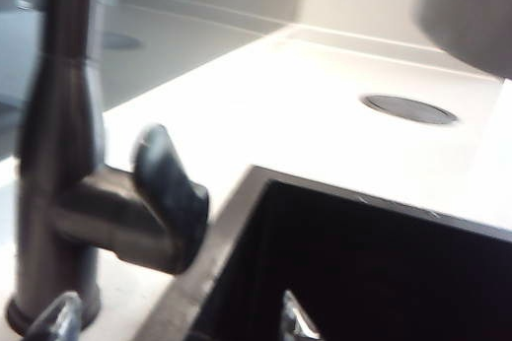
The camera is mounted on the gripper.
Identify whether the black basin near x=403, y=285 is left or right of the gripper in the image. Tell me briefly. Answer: Right.
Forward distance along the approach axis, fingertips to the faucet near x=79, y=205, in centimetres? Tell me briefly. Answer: Around 9.7 cm forward.
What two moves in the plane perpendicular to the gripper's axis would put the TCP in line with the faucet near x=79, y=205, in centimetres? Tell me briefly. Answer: Shift 5.6 cm left and 4.8 cm down.
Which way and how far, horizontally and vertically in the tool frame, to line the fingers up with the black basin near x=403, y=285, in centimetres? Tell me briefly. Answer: Go 17.8 cm right and 25.1 cm down.
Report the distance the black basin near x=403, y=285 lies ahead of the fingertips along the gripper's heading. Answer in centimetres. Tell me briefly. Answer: Estimated 23.8 cm.
